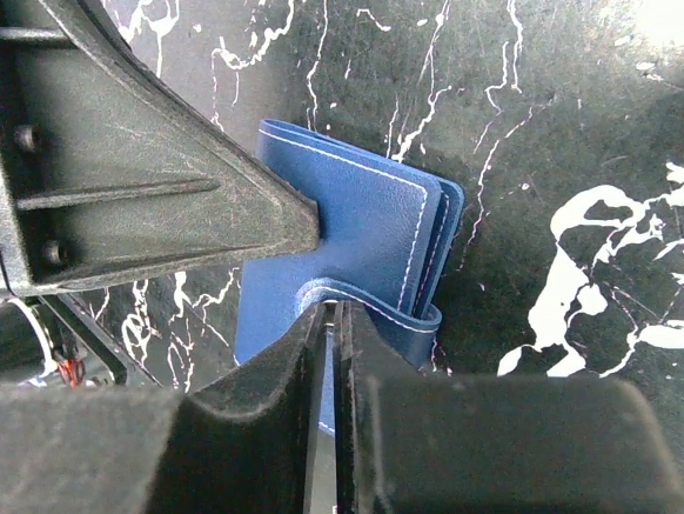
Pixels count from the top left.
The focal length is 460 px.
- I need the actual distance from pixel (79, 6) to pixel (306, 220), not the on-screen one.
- 7.8 cm
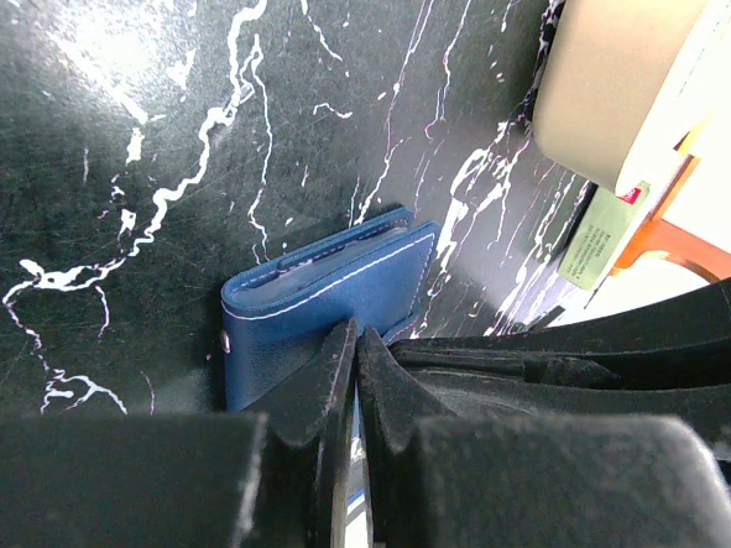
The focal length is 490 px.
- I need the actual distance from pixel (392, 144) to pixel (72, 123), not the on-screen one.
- 8.6 cm
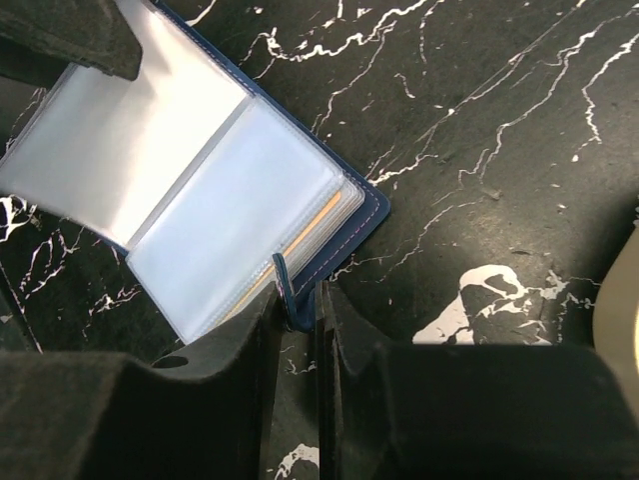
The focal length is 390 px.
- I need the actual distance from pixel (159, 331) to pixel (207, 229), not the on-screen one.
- 6.4 cm
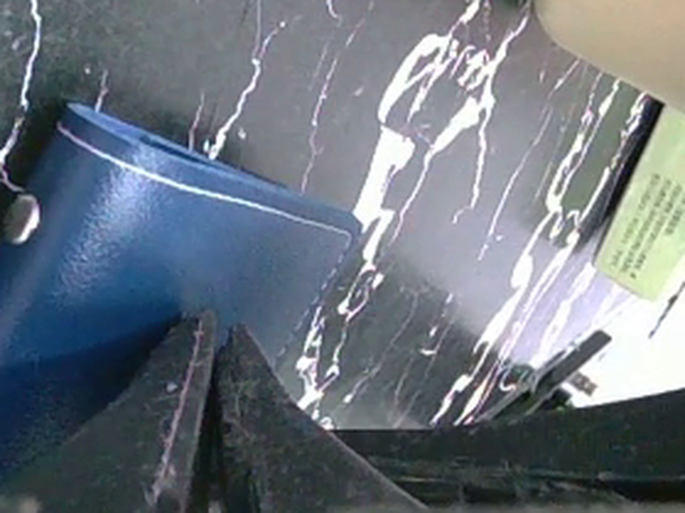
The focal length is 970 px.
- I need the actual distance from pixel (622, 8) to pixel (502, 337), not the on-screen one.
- 22.5 cm
